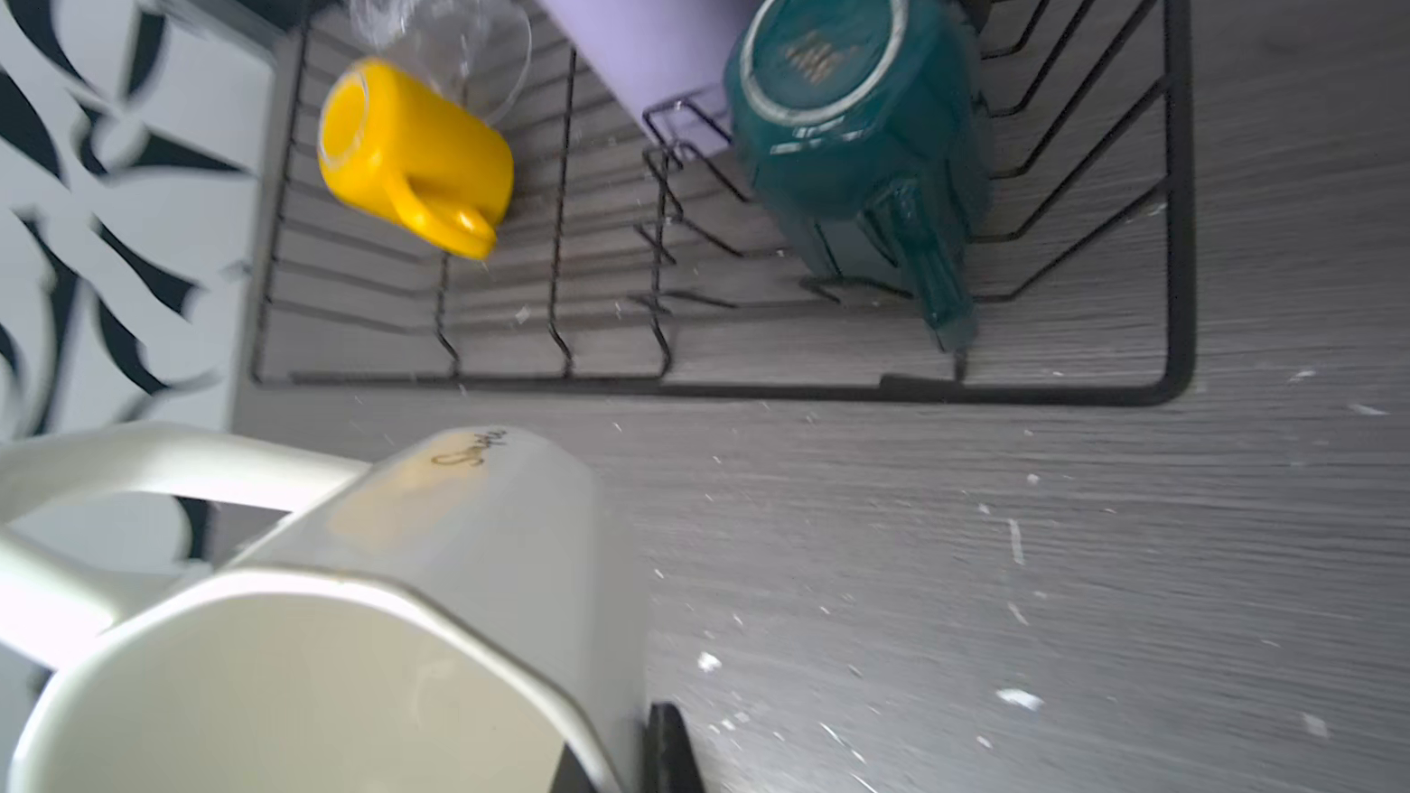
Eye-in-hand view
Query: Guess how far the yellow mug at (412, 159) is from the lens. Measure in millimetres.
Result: 347 millimetres.
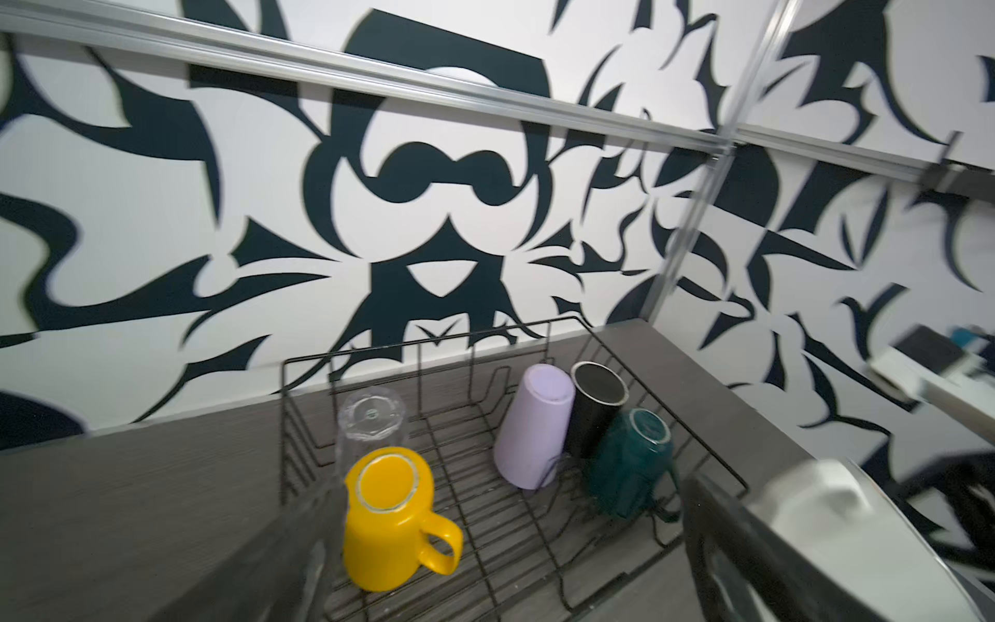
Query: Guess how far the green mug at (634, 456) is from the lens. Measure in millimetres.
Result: 384 millimetres.
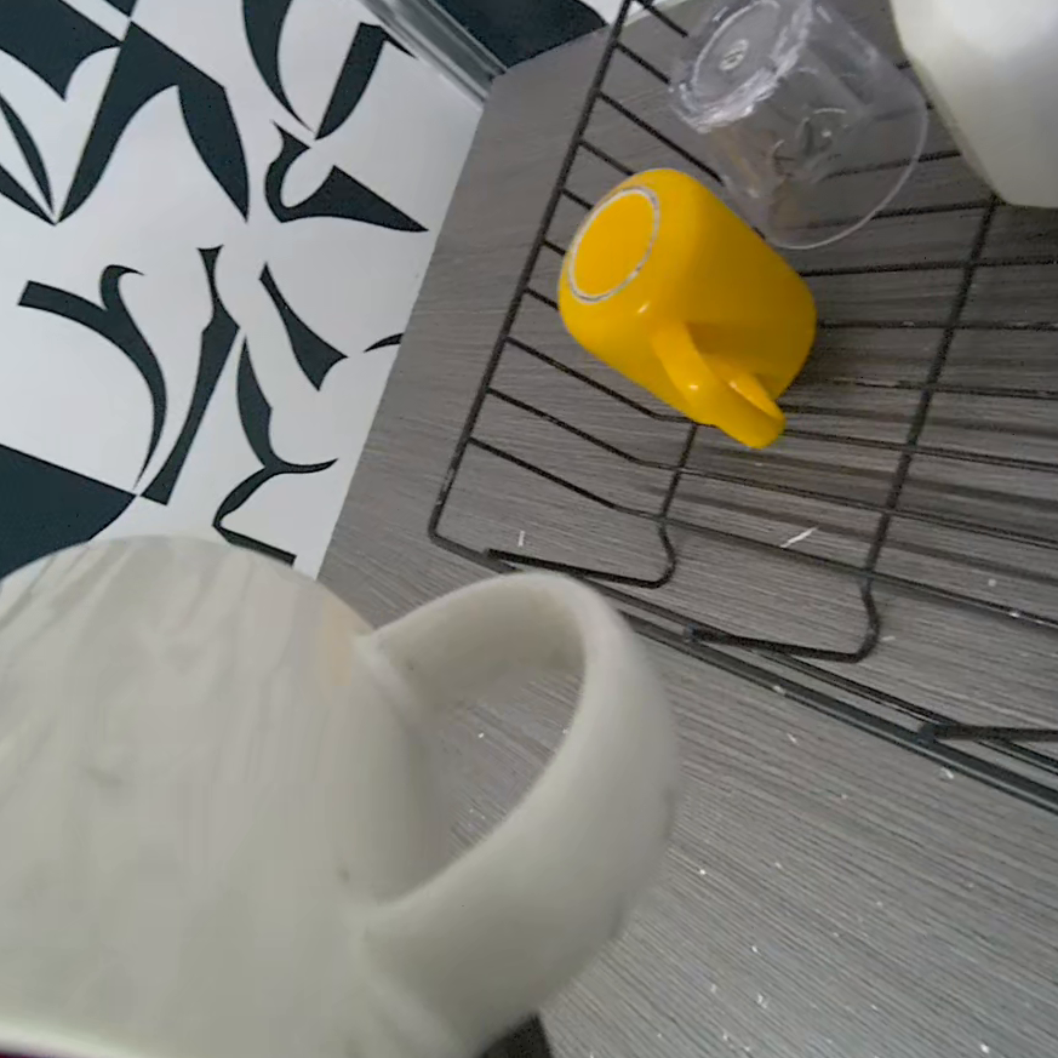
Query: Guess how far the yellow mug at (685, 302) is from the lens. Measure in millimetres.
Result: 327 millimetres.
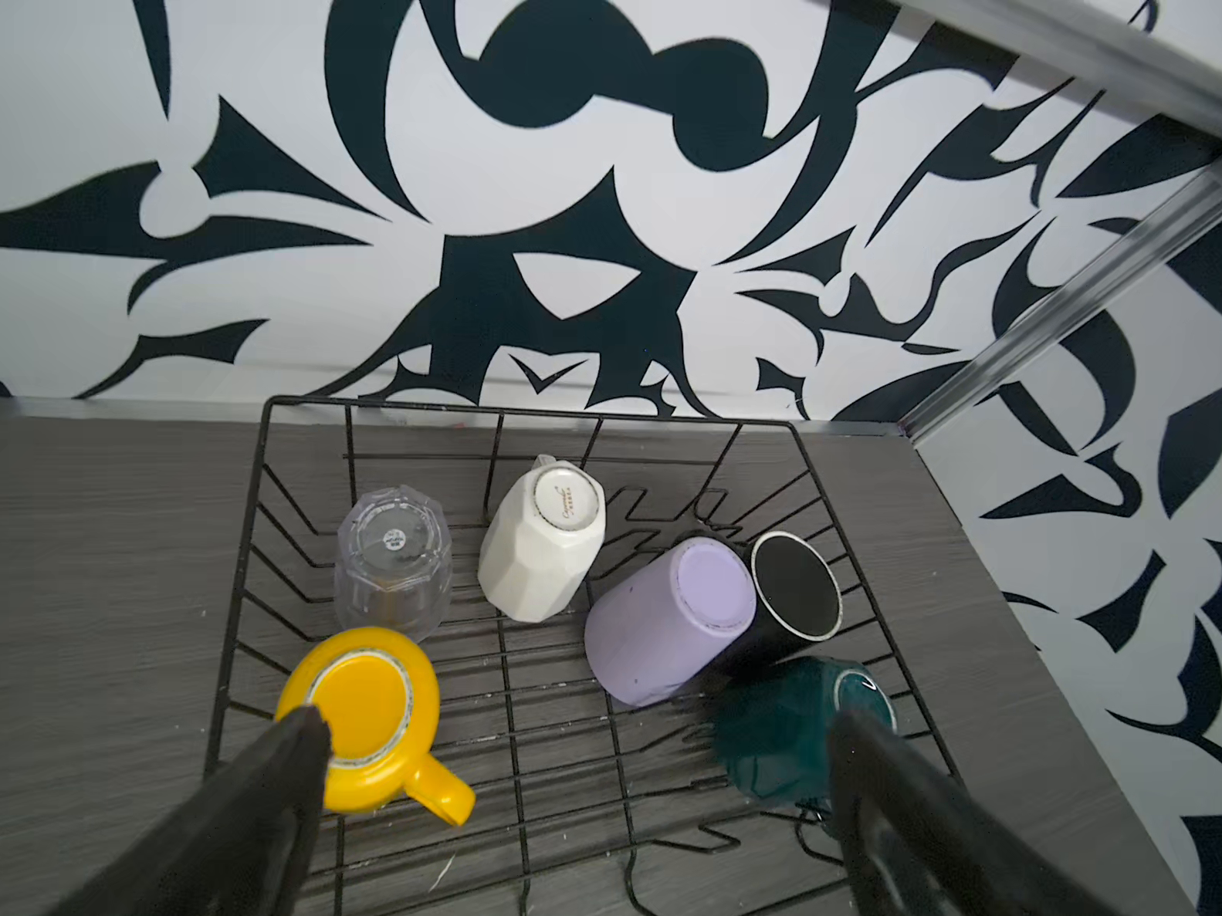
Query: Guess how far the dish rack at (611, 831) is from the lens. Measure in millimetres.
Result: 369 millimetres.
